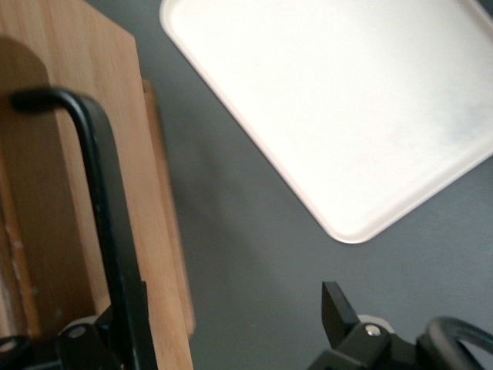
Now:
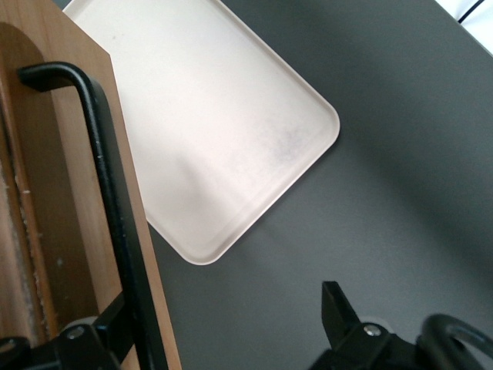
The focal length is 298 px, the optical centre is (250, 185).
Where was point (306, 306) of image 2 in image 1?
[454, 299]
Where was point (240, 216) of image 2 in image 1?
[398, 197]
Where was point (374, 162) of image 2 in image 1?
out of view
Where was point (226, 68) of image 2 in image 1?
[406, 25]
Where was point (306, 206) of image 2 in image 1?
[475, 194]
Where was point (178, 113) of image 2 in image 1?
[340, 74]
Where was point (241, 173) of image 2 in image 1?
[405, 150]
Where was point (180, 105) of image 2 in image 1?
[344, 65]
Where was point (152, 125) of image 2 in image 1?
[308, 85]
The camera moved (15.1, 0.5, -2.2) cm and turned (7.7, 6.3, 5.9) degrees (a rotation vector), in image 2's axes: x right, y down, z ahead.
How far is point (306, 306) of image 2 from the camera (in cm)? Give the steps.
In image 1: (454, 299)
Lens distortion: small
With the camera's turn undone = (454, 299) rotated by (-7.7, -6.3, -5.9) degrees = (431, 317)
Disparity in x = 431 − 306 = 125 px
Pixels from centre = 431 − 250 = 181 px
Depth = (focal length × move right − pixels from centre × move ahead) / disparity = (298 × 15.1 − 181 × (-2.2)) / 125 = (4499.8 − (-398.2)) / 125 = 4898 / 125 = 39.2 cm
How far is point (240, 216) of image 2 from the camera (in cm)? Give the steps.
In image 1: (398, 197)
Lens distortion: small
With the camera's turn undone = (398, 197) rotated by (-7.7, -6.3, -5.9) degrees = (363, 223)
Disparity in x = 363 − 240 = 123 px
Pixels from centre = 363 − 250 = 113 px
Depth = (focal length × move right − pixels from centre × move ahead) / disparity = (298 × 15.1 − 113 × (-2.2)) / 123 = (4499.8 − (-248.6)) / 123 = 4748.4 / 123 = 38.6 cm
